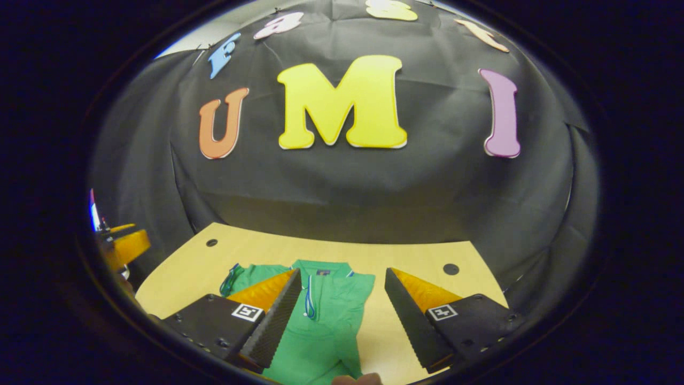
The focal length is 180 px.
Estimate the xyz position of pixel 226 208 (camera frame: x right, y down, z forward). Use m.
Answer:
(-0.482, 0.051, 0.589)

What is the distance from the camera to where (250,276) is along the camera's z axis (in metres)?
0.39

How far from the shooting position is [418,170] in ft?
1.30

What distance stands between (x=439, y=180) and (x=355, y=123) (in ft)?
0.89

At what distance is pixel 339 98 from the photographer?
14.63 inches

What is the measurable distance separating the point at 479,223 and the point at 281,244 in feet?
2.27

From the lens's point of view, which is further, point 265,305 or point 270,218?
point 270,218

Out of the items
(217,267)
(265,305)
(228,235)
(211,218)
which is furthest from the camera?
(211,218)

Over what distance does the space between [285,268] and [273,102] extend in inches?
21.98

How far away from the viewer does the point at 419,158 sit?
1.256 ft

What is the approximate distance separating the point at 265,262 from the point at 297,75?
2.134ft

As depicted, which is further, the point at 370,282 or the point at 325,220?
the point at 325,220

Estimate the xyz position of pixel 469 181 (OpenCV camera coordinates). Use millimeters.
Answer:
(353, -50, 376)

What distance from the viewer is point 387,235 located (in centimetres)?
52.9

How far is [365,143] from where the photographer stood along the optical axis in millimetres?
400

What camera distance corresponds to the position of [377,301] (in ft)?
1.08

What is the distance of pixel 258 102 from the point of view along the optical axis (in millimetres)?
415
